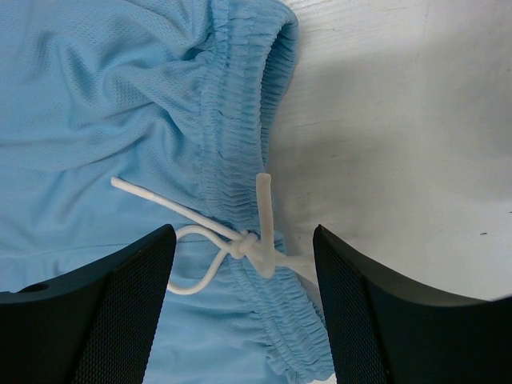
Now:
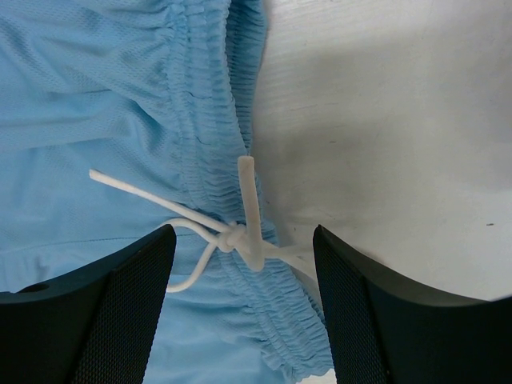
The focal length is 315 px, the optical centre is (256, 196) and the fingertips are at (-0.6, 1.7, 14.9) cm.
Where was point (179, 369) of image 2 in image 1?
[186, 374]
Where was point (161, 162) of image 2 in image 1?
[182, 171]
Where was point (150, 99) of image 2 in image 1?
[181, 112]
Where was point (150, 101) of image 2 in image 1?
[181, 113]
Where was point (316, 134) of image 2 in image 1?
[323, 148]
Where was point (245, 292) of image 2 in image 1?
[252, 298]
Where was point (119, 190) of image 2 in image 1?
[138, 197]
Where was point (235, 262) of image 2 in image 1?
[244, 268]
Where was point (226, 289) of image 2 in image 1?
[234, 294]
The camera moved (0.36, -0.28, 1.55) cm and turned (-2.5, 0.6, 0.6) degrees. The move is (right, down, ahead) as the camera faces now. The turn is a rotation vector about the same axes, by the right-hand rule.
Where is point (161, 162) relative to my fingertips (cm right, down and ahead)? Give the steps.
Same point in image 1: (182, 171)
Lens distortion: small, but the point shifts too little to triangulate reliably
Depth by eye ≈ 18.5 cm
Right of the camera = (x − centre x) × depth ÷ focal length = (161 − 256) × 18.5 ÷ 315 = -5.6 cm
Down from the camera = (y − centre y) × depth ÷ focal length = (162 − 196) × 18.5 ÷ 315 = -2.0 cm
From the fingertips = (right, down, depth) − fingertips = (-5.6, -2.0, 18.5) − (-0.6, 1.7, 14.9) = (-5.0, -3.7, 3.6) cm
If I closed now, would that point be between the fingertips? no
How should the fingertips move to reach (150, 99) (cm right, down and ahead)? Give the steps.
Same point in image 1: (181, 112)
Lens distortion: too large to triangulate
Depth by eye ≈ 16.7 cm
Right of the camera = (x − centre x) × depth ÷ focal length = (150 − 256) × 16.7 ÷ 315 = -5.6 cm
Down from the camera = (y − centre y) × depth ÷ focal length = (99 − 196) × 16.7 ÷ 315 = -5.1 cm
From the fingertips = (right, down, depth) − fingertips = (-5.6, -5.1, 16.7) − (-0.6, 1.7, 14.9) = (-5.0, -6.8, 1.8) cm
If I closed now, would that point be between the fingertips? no
